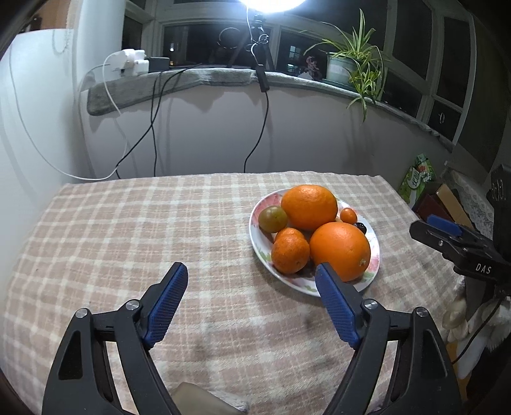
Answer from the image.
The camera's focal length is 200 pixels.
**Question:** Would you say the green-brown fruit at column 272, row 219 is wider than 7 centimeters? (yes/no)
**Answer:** no

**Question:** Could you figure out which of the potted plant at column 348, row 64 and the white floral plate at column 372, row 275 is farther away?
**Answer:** the potted plant

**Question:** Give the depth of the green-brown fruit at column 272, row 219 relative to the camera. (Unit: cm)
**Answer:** about 22.1 centimeters

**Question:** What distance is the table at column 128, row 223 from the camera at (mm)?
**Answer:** about 247 millimeters

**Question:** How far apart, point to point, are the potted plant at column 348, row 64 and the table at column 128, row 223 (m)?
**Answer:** about 0.660 meters

